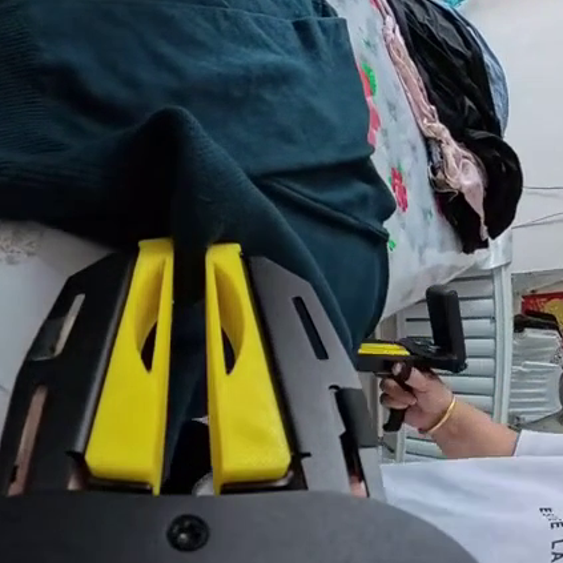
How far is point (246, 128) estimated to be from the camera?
0.273 m

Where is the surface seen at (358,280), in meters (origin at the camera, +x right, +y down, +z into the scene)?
(0.082, -0.001, 0.397)

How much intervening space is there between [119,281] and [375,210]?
1.246ft

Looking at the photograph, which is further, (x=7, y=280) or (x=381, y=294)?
(x=381, y=294)

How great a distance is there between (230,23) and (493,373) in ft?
6.595

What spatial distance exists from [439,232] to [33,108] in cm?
78.5

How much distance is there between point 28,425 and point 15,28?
0.185m

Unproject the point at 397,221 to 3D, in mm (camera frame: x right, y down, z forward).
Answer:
(175, -86, 550)

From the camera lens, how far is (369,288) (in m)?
0.416

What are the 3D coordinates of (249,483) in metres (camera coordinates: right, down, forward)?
(-0.004, 0.038, 0.065)

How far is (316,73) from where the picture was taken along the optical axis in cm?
37.2

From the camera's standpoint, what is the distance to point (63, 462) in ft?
0.182

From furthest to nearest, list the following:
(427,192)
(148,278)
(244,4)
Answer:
(427,192) → (244,4) → (148,278)

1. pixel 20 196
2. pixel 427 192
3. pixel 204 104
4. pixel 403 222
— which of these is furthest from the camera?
pixel 427 192

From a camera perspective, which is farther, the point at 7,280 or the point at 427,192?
the point at 427,192

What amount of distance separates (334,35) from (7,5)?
1.308 feet

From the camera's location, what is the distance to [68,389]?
6.7 cm

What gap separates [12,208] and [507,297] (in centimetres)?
199.1

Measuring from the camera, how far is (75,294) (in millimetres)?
86

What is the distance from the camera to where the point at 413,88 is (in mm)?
738

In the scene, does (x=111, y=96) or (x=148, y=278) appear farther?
(x=111, y=96)

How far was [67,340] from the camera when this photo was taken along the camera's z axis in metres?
0.075

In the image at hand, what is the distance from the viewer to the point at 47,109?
150 mm
